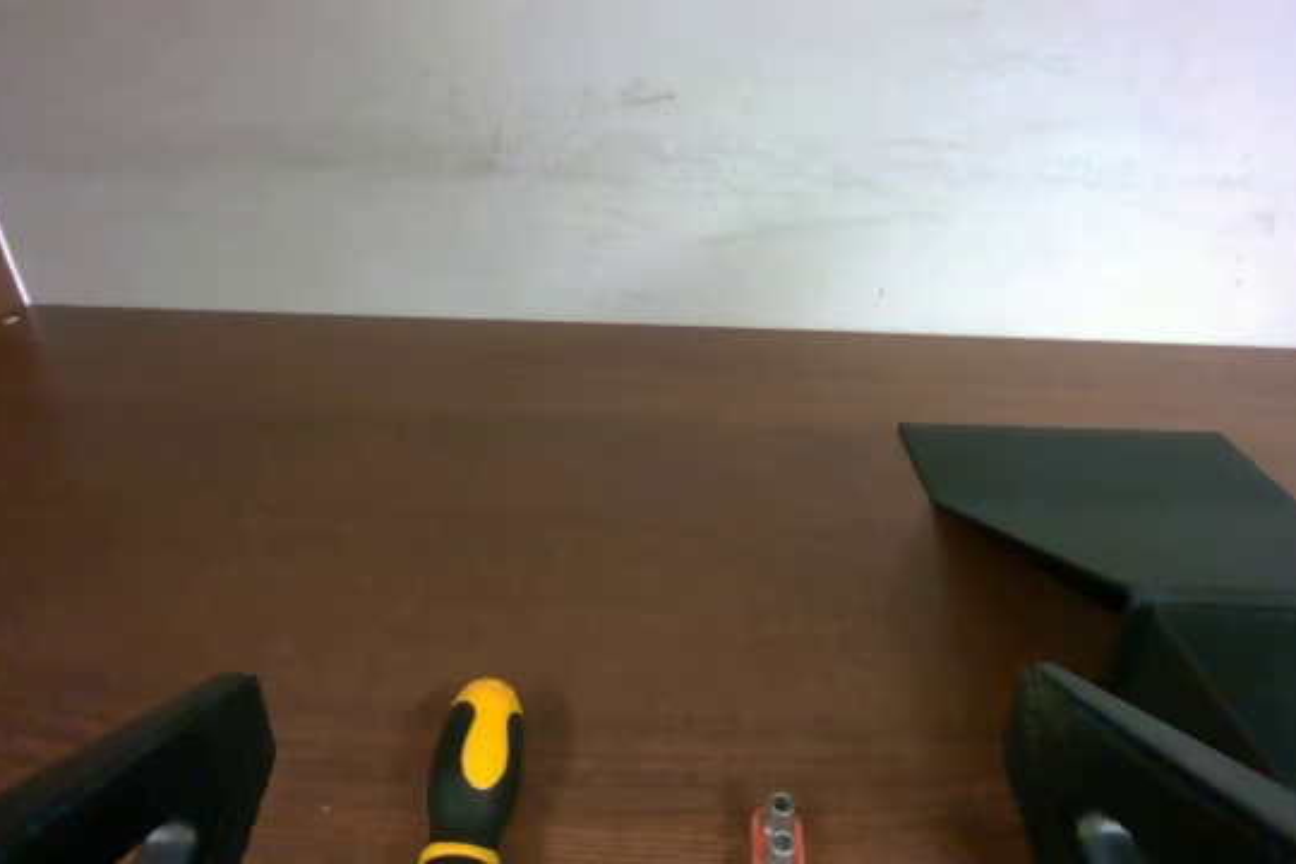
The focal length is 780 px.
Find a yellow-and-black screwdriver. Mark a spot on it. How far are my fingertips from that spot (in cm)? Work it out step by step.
Where the fingertips would meet: at (635, 709), depth ≈ 9.5 cm
Yellow-and-black screwdriver: at (478, 757), depth ≈ 24.8 cm
Forward = object depth − fingertip depth = 24.8 − 9.5 = 15.3 cm
Right of the fingertips ≈ -5.2 cm
Down from the fingertips ≈ 7.0 cm
Straight-line distance = √(forward² + right² + down²) = √(15.3² + (-5.2)² + 7.0²) = 17.6 cm
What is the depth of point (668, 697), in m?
0.310
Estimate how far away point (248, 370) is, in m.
0.547
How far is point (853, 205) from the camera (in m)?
0.573
